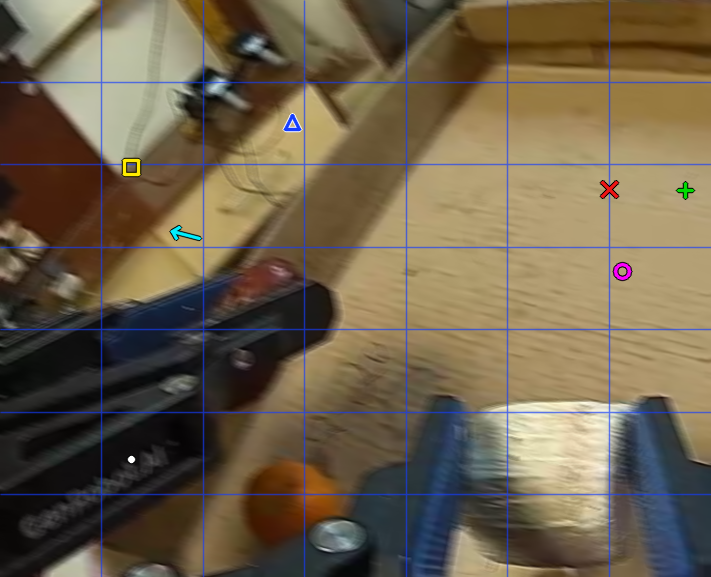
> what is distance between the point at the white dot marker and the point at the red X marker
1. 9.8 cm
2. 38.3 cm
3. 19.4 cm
3. 19.4 cm
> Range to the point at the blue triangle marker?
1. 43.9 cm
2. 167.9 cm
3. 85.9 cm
2. 167.9 cm
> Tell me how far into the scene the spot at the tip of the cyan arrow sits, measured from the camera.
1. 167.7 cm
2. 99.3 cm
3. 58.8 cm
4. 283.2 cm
1. 167.7 cm
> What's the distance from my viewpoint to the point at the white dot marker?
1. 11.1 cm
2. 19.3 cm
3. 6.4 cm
1. 11.1 cm
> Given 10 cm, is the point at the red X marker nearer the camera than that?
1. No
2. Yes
1. No
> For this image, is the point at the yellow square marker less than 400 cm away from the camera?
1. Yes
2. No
1. Yes
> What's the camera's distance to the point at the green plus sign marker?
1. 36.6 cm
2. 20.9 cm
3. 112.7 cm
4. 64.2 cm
2. 20.9 cm
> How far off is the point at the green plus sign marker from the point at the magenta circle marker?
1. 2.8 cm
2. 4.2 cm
2. 4.2 cm
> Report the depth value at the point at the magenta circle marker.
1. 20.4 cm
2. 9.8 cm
1. 20.4 cm
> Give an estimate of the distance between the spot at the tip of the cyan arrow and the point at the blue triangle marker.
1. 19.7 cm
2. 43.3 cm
2. 43.3 cm
